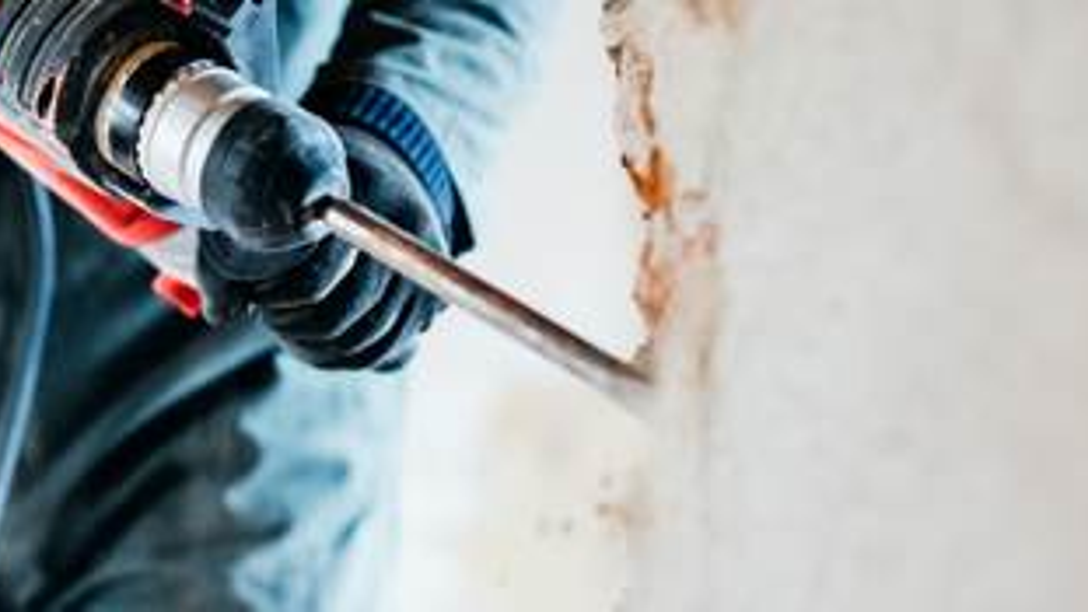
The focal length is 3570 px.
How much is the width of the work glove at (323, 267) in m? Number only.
0.10
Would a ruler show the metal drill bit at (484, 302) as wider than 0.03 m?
no
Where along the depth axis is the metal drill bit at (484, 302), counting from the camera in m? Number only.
1.34
